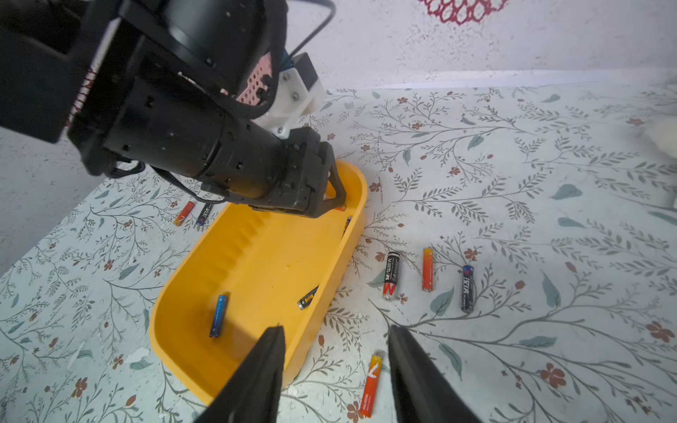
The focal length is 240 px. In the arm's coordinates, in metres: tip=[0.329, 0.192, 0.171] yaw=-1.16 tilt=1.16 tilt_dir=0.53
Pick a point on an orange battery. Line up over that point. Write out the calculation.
Orange battery: at (426, 250)
Where the gripper would land: (380, 380)
Offset right in the picture ≈ 0.064 m
Offset up in the picture ≈ 0.111 m
Picture right, in the arm's axes = (cos(yaw), sin(yaw)) = (cos(-1.16), sin(-1.16)) = (0.399, -0.917)
Picture up, in the arm's axes = (-sin(yaw), cos(yaw)) = (0.917, 0.399)
Move = offset right × picture right + offset up × picture up = 0.064 × (0.399, -0.917) + 0.111 × (0.917, 0.399) = (0.127, -0.014) m
Target = tip + move = (0.329, 0.192) + (0.127, -0.014) = (0.456, 0.178) m
Length of the move = √(0.127² + (-0.014)²) = 0.128 m
Already lined up (within 0.02 m)? 0.128 ≥ 0.02, so no
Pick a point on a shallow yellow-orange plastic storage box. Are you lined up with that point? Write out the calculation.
Shallow yellow-orange plastic storage box: at (262, 257)
Where the gripper would land: (380, 380)
Offset right in the picture ≈ -0.144 m
Offset up in the picture ≈ 0.128 m
Picture right, in the arm's axes = (cos(yaw), sin(yaw)) = (cos(-1.16), sin(-1.16)) = (0.399, -0.917)
Picture up, in the arm's axes = (-sin(yaw), cos(yaw)) = (0.917, 0.399)
Move = offset right × picture right + offset up × picture up = -0.144 × (0.399, -0.917) + 0.128 × (0.917, 0.399) = (0.060, 0.183) m
Target = tip + move = (0.329, 0.192) + (0.060, 0.183) = (0.389, 0.375) m
Length of the move = √(0.060² + 0.183²) = 0.193 m
Lined up (within 0.02 m)? 0.193 ≥ 0.02, so no
